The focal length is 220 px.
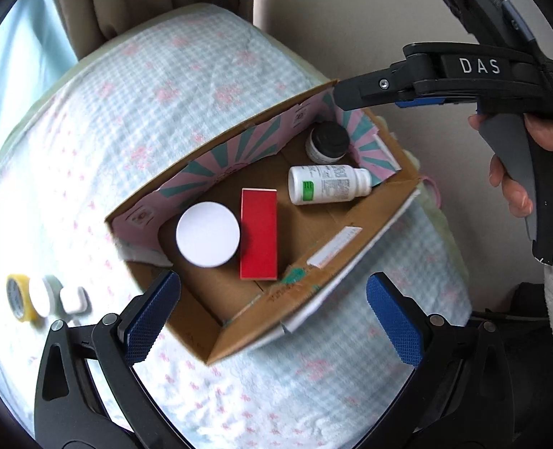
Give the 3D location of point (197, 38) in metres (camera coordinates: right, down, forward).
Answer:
(-0.149, -0.349, 0.285)

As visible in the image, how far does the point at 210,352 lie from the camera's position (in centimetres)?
18.7

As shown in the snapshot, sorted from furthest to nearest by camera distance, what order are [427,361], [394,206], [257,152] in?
[257,152] → [394,206] → [427,361]

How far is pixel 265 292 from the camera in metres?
0.25

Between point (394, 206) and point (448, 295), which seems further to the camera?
point (448, 295)

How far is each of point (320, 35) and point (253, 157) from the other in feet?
1.45

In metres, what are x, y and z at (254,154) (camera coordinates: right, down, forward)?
(-0.027, -0.084, 0.255)

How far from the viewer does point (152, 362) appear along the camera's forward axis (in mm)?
215

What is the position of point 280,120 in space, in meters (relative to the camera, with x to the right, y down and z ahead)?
(0.005, -0.115, 0.226)

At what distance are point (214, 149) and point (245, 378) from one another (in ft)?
0.91

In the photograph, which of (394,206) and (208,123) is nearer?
(394,206)

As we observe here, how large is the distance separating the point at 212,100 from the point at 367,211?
0.843 feet

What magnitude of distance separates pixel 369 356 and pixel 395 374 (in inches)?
3.18

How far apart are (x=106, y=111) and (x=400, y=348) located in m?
0.44

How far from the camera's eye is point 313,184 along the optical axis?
0.24m

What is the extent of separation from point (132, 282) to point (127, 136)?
20.3 cm

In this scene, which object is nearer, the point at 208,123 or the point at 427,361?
the point at 427,361

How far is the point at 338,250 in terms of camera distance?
214mm

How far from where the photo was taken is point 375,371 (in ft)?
0.85

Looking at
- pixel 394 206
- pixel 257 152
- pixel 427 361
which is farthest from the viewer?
pixel 257 152

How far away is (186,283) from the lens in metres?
0.24

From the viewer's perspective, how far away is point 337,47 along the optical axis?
0.40 m

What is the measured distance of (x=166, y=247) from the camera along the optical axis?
0.815 ft
